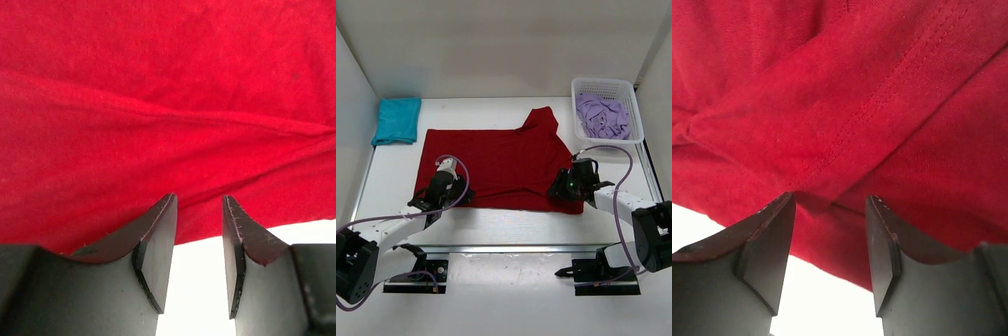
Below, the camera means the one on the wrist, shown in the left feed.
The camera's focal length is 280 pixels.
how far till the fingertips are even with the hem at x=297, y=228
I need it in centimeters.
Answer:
4.7
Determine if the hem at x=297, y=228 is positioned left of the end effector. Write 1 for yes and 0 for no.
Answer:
0
